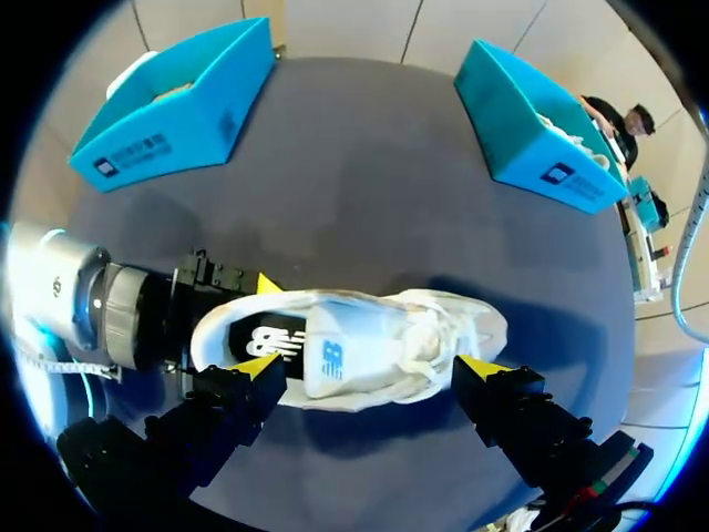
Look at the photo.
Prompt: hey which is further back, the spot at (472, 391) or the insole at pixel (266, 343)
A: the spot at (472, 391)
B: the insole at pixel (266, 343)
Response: B: the insole at pixel (266, 343)

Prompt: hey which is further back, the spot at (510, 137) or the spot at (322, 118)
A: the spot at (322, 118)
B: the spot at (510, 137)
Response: A: the spot at (322, 118)

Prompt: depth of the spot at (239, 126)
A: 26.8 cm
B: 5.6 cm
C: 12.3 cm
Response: A: 26.8 cm

